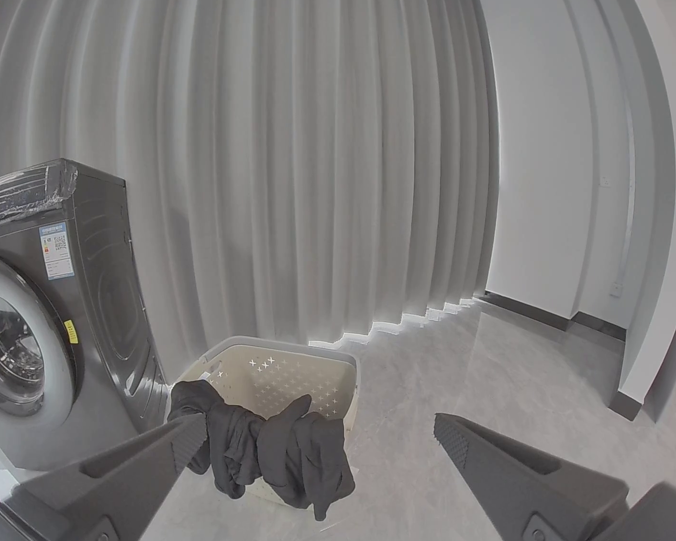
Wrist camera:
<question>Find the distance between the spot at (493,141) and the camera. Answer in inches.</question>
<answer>roughly 63.7 inches</answer>
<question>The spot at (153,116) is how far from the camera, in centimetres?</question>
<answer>roughly 67.3 centimetres</answer>
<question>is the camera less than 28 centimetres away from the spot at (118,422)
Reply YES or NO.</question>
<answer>NO</answer>
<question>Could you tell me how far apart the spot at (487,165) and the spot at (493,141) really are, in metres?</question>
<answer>roughly 0.214 metres</answer>
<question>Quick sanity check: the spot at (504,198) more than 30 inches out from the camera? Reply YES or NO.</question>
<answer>YES</answer>
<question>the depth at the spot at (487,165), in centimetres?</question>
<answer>roughly 162.7 centimetres</answer>
